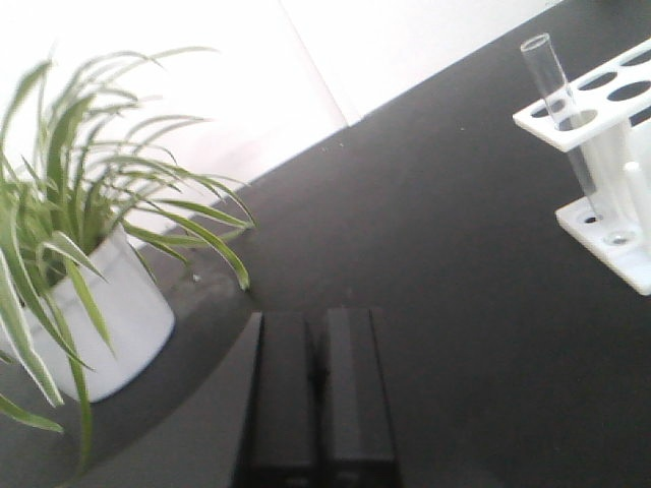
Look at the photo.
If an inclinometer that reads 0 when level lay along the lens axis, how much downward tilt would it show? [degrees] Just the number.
26
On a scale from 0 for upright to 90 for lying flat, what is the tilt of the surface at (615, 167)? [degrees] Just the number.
4
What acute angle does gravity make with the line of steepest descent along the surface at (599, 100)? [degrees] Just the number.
90
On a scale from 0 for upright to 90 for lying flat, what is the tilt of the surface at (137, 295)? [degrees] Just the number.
9
